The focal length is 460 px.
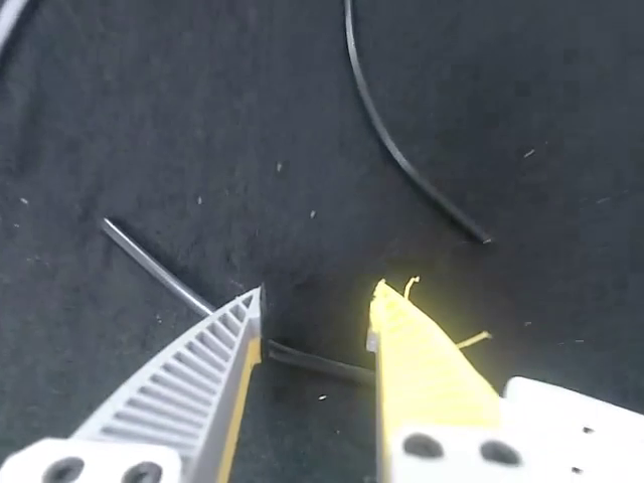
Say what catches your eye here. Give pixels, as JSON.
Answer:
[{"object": "black cable", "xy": [319, 360]}]

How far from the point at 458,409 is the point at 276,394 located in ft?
0.251

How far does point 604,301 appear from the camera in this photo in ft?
0.543

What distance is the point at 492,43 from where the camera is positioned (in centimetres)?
17.5

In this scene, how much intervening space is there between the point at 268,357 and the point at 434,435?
82mm

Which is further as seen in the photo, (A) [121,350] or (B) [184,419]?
(A) [121,350]

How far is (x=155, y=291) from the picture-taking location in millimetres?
147

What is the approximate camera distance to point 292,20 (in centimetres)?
16.6

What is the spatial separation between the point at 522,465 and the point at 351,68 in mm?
136

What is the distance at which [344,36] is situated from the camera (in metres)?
0.167

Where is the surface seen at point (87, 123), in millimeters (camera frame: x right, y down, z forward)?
(-74, -37, 152)

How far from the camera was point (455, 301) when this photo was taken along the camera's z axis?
15.9 cm

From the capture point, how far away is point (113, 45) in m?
0.156

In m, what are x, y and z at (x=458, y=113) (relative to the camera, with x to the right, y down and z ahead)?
(0.054, -0.045, 0.169)

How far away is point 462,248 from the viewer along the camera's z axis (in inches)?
6.36

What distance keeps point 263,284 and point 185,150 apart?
0.052 m

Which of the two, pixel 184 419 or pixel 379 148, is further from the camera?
pixel 379 148

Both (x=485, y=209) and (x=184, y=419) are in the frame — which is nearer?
(x=184, y=419)
